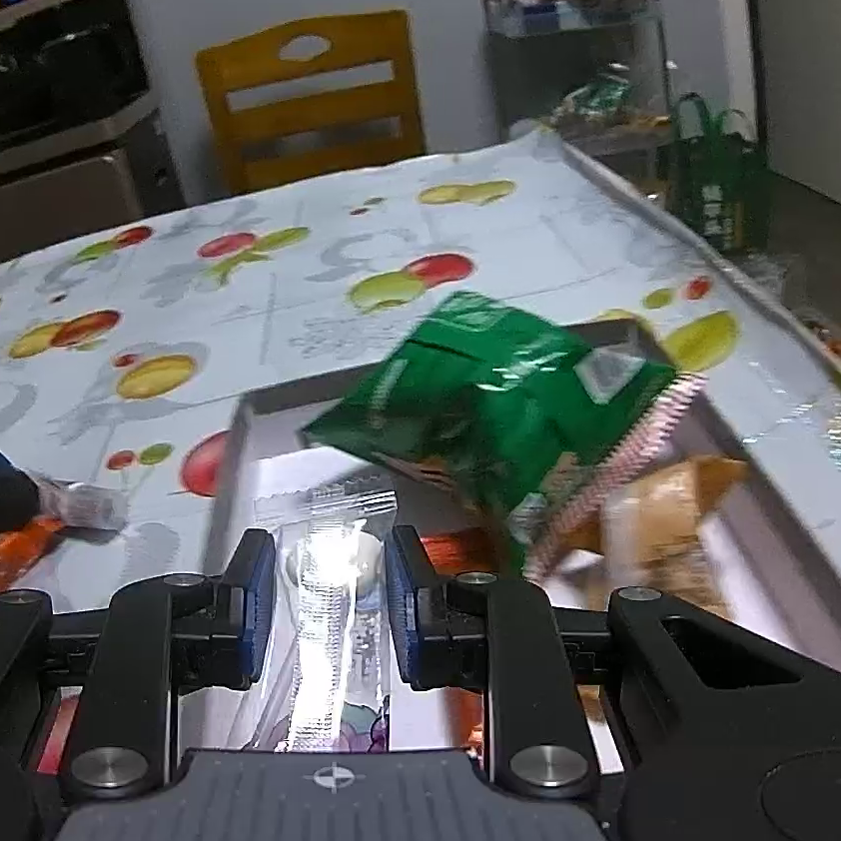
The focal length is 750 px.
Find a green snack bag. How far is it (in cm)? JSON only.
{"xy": [496, 407], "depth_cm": 24.2}
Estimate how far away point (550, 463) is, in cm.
23.8
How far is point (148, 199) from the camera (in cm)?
137.7
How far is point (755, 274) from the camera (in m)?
1.499
